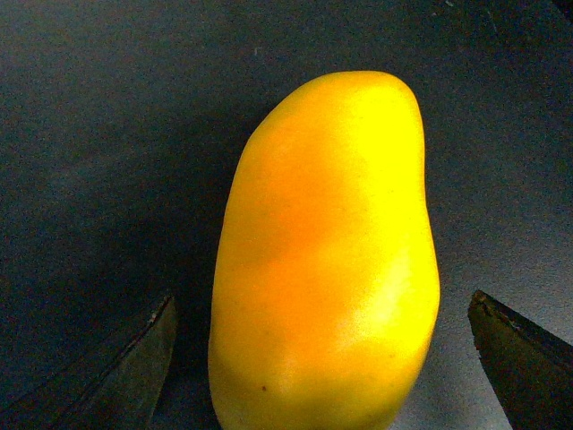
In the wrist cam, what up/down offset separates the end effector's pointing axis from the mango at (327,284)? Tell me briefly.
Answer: Roughly 0.020 m up.
